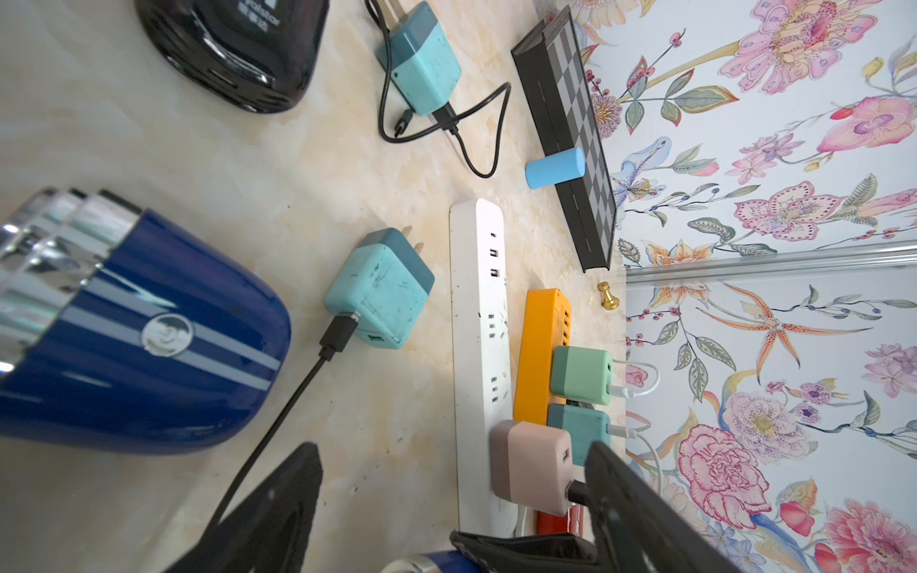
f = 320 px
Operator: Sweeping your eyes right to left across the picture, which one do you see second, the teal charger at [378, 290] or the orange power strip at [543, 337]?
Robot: the teal charger
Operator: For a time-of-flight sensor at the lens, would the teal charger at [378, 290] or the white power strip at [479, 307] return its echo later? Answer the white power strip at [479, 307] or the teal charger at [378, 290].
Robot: the white power strip
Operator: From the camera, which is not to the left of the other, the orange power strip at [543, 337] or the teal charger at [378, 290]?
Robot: the orange power strip
